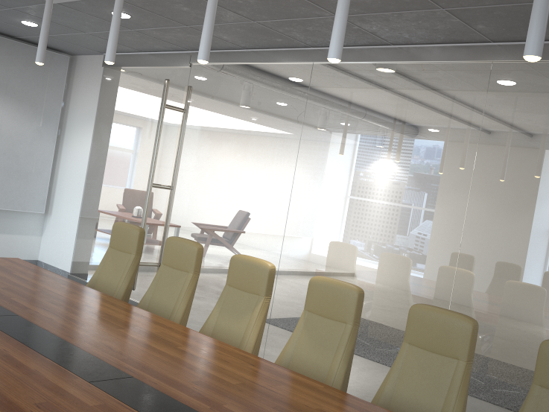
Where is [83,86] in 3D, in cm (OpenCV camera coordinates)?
(-295, -185, 1010)

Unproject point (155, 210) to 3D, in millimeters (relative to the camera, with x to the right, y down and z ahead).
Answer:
(-1558, 58, 8602)

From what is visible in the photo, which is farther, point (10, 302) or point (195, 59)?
point (195, 59)

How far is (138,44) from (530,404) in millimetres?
6669

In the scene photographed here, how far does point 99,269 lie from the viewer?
6145mm

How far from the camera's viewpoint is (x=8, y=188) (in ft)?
31.9

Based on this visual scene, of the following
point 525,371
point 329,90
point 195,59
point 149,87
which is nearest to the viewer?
point 525,371

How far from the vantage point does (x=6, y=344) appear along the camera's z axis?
11.4 ft

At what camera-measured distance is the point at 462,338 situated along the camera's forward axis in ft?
12.6

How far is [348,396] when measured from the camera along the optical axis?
3.61 m

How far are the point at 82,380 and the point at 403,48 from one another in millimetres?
4500

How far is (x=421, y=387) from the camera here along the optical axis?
3912 mm

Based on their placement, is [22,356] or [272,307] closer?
[22,356]

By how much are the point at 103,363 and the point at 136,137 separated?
5923mm

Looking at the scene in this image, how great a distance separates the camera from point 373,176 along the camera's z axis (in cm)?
644

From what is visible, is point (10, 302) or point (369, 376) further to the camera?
point (369, 376)

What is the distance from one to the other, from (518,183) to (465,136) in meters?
0.64

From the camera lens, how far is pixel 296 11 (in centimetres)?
575

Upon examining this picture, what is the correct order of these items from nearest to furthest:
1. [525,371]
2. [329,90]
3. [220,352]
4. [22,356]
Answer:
[22,356]
[220,352]
[525,371]
[329,90]

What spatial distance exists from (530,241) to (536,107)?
1.10 meters

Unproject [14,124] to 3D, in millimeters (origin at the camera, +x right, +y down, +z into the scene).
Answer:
(-3836, -1198, 9658)

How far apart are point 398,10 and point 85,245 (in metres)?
6.12

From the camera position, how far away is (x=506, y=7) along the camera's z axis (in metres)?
4.76
